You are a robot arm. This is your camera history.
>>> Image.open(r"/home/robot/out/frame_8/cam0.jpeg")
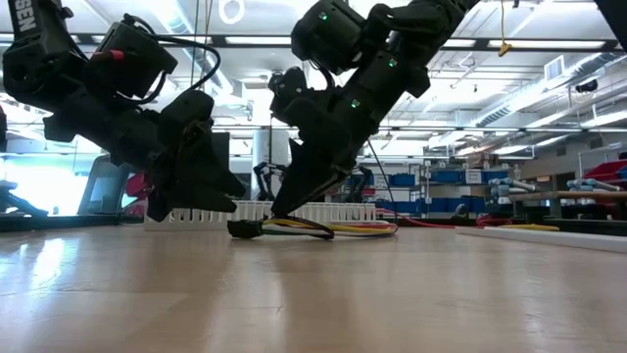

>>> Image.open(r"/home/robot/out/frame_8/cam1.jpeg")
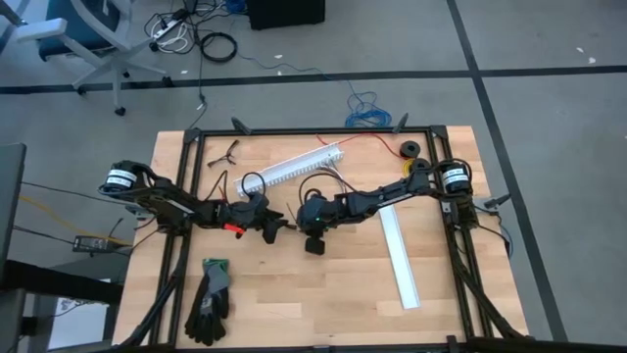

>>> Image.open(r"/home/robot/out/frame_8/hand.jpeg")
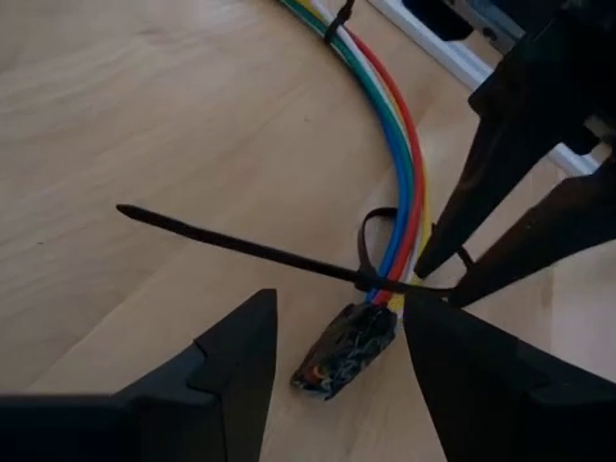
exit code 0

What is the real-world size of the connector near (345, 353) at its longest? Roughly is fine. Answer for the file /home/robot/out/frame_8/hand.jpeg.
I'd guess 42 millimeters.
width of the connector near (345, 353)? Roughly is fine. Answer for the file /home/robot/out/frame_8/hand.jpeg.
Looks like 19 millimeters.
